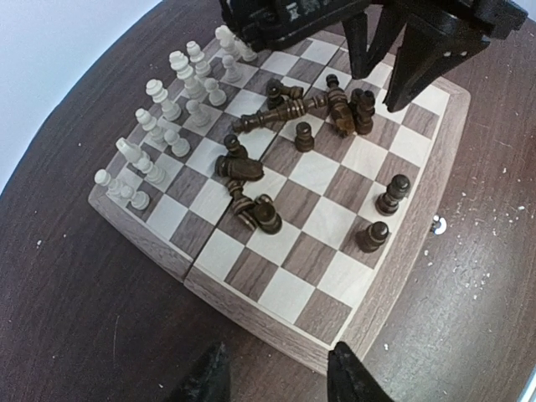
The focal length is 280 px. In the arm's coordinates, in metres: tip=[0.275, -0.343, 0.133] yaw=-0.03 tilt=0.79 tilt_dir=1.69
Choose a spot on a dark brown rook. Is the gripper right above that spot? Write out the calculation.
Dark brown rook: pixel (240, 169)
Going straight down, the gripper lands at: (298, 333)
Gap right in the image ≈ -0.040 m
Gap up in the image ≈ 0.118 m
Image right, in the arm's axes = (cos(yaw), sin(yaw)) = (cos(-0.03), sin(-0.03)) = (1.000, -0.030)
Image up, in the arm's axes = (-sin(yaw), cos(yaw)) = (0.030, 1.000)
Move = gap right × image right + gap up × image up = -0.040 × (1.000, -0.030) + 0.118 × (0.030, 1.000) = (-0.036, 0.119) m
Goal = tip + move = (0.275, -0.343) + (-0.036, 0.119) = (0.239, -0.224) m
Length of the move = √((-0.036)² + 0.119²) = 0.124 m
Lined up (within 0.02 m)? 0.124 ≥ 0.02, so no
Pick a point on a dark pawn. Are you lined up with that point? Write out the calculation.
Dark pawn: pixel (371, 239)
Going straight down, the gripper lands at: (298, 333)
Gap right in the image ≈ 0.048 m
Gap up in the image ≈ 0.057 m
Image right, in the arm's axes = (cos(yaw), sin(yaw)) = (cos(-0.03), sin(-0.03)) = (1.000, -0.030)
Image up, in the arm's axes = (-sin(yaw), cos(yaw)) = (0.030, 1.000)
Move = gap right × image right + gap up × image up = 0.048 × (1.000, -0.030) + 0.057 × (0.030, 1.000) = (0.050, 0.056) m
Goal = tip + move = (0.275, -0.343) + (0.050, 0.056) = (0.325, -0.287) m
Length of the move = √(0.050² + 0.056²) = 0.075 m
Lined up (within 0.02 m)? 0.075 ≥ 0.02, so no
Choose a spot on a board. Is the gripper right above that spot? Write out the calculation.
Board: pixel (300, 286)
Going straight down, the gripper lands at: (298, 333)
Gap right in the image ≈ 0.002 m
Gap up in the image ≈ 0.033 m
Image right, in the arm's axes = (cos(yaw), sin(yaw)) = (cos(-0.03), sin(-0.03)) = (1.000, -0.030)
Image up, in the arm's axes = (-sin(yaw), cos(yaw)) = (0.030, 1.000)
Move = gap right × image right + gap up × image up = 0.002 × (1.000, -0.030) + 0.033 × (0.030, 1.000) = (0.003, 0.033) m
Goal = tip + move = (0.275, -0.343) + (0.003, 0.033) = (0.278, -0.310) m
Length of the move = √(0.003² + 0.033²) = 0.033 m
Lined up (within 0.02 m)? 0.033 ≥ 0.02, so no
